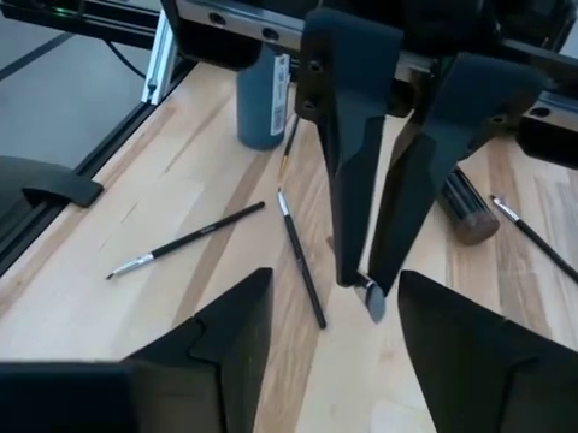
What's the z-distance of the point at (489, 371) from the camera? Roughly is fine. Reply in plain English.
Answer:
Looks like 63 mm.
is the point at (365, 391) more distant from the lens than the point at (64, 374)
Answer:
yes
The point at (154, 261): less than 210 mm from camera?
Answer:
no
I need to know which of the point at (554, 286) and the point at (358, 344) is farther from the camera. Reply in plain English.
Answer:
I'd go with the point at (554, 286).
Calculate the distance from the point at (64, 374) to the point at (154, 261). Roughly is fine. Reply in plain English.
Answer:
I get 284 mm.
Depth reading at the point at (360, 194)? Roughly is fine. Reply in plain English.
Answer:
Around 119 mm.
